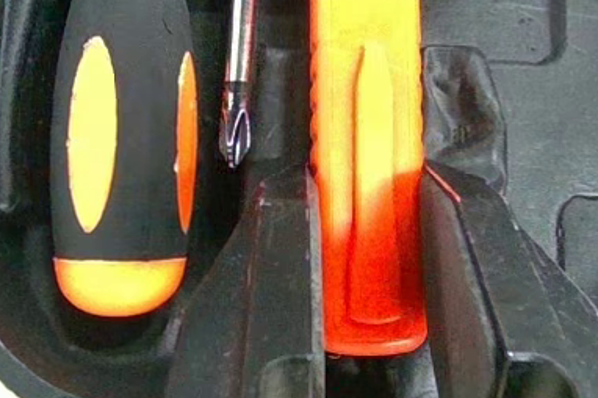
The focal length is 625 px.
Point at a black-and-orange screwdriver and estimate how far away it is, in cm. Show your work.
Pixel: (121, 88)
Opposite edges: (57, 71), (194, 71)
Size in pixels = 194 - 57 = 137 px
Actual size ~ 2.1 cm
Depth = focal length * actual size / size in pixels = 625 * 2.1 / 137 = 9.6 cm
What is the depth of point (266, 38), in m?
0.109
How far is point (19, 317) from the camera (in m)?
0.095
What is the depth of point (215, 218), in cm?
10.9
